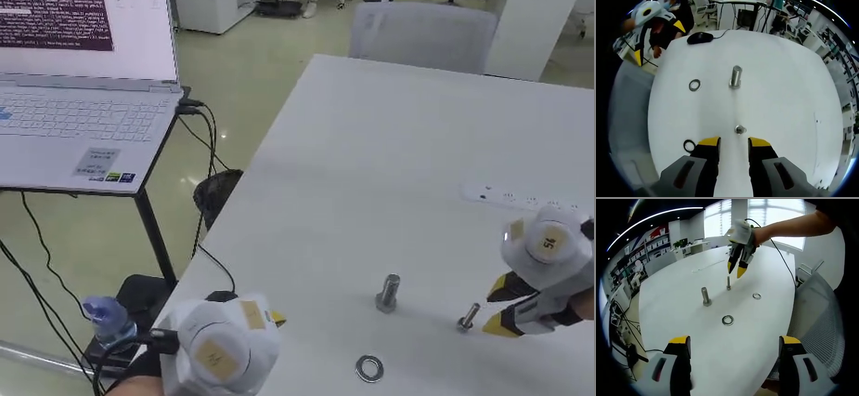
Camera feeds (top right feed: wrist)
The estimated depth of the large washer at x=695, y=86 from the camera is 8.4 inches.
The estimated depth of the smaller washer at x=689, y=145 from the camera is 6.5 inches.
The estimated depth of the small upright bolt at x=738, y=130 from the camera is 7.2 inches.
The estimated depth of the mouse at x=700, y=38 from the camera is 10.1 inches.
The estimated depth of the large upright bolt at x=735, y=76 from the camera is 6.7 inches.
The estimated depth of the spot at x=753, y=58 from the camera is 10.1 inches.
For the spot at x=768, y=68 versus the spot at x=753, y=32, the deeper object is the spot at x=753, y=32.
